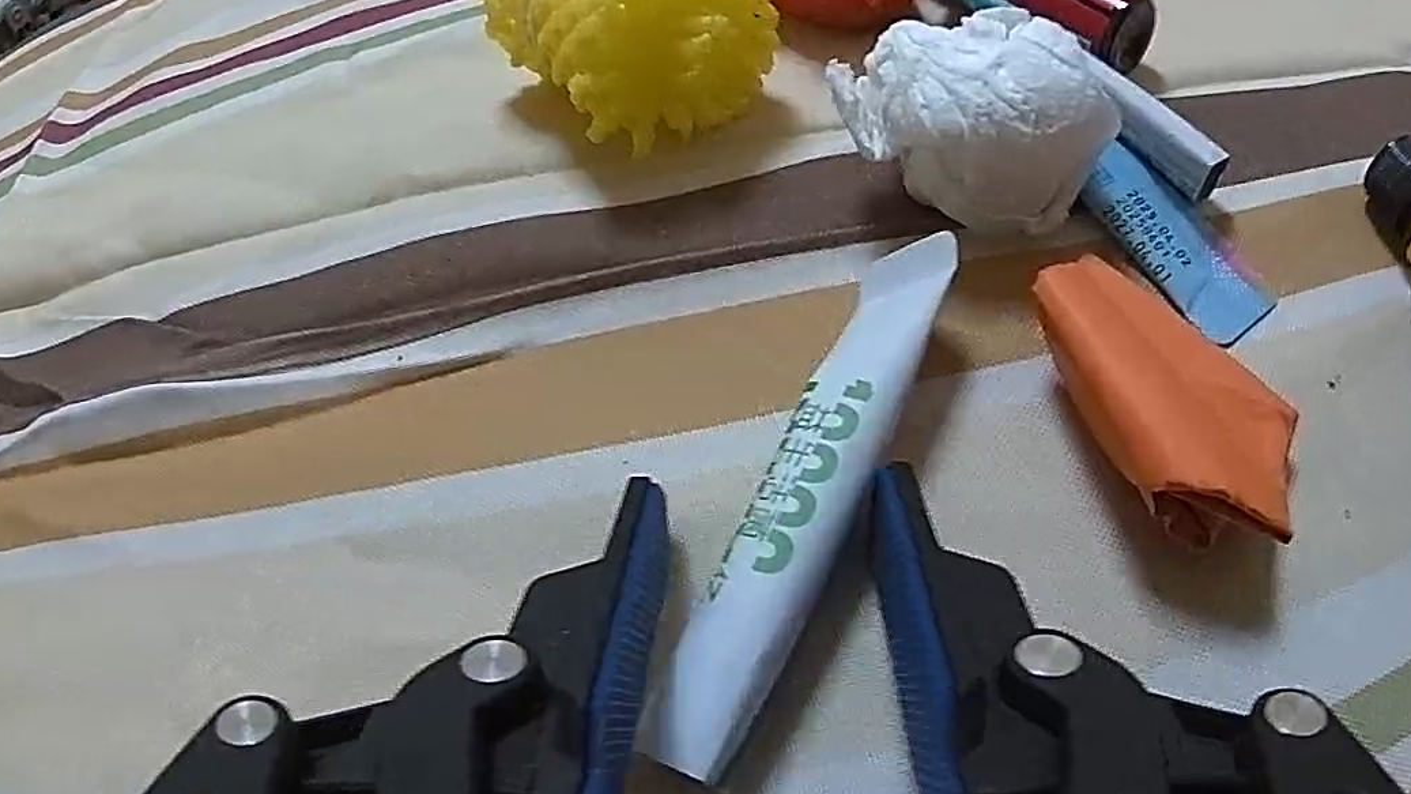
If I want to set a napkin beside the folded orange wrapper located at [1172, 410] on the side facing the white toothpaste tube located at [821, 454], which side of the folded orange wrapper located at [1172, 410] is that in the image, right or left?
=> left
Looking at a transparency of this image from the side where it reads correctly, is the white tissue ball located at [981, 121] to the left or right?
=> right
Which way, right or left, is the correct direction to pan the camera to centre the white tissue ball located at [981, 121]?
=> right
